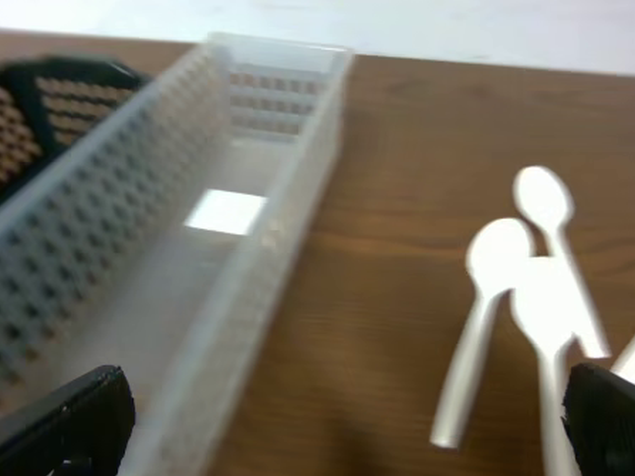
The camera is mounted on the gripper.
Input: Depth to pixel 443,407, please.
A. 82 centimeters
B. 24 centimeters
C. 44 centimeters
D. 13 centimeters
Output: B
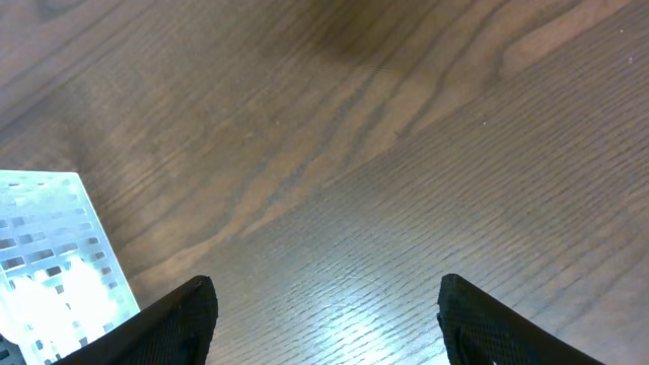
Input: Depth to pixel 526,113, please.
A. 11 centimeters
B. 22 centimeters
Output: B
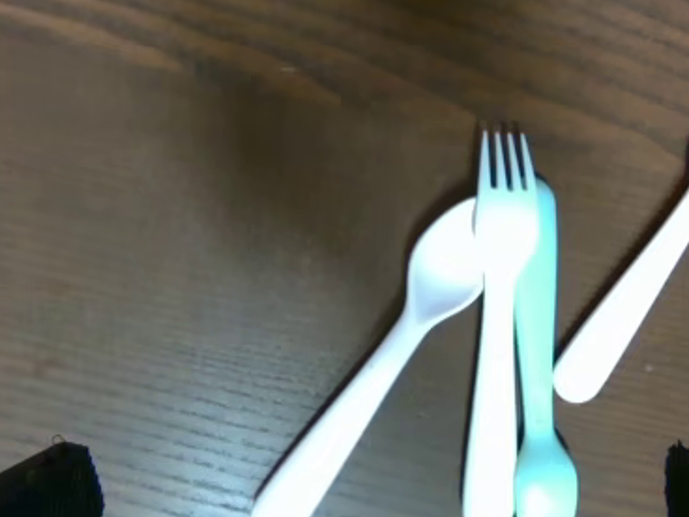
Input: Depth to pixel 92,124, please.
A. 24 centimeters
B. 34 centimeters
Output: A
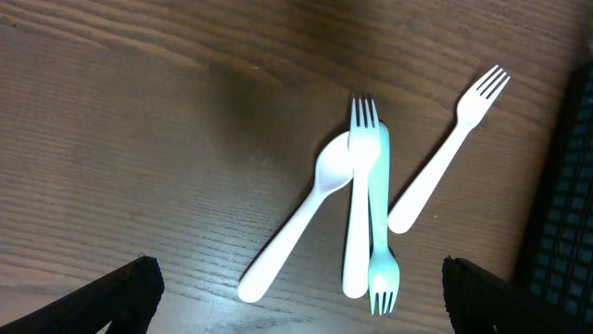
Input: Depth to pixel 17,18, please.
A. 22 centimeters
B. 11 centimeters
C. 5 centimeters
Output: A
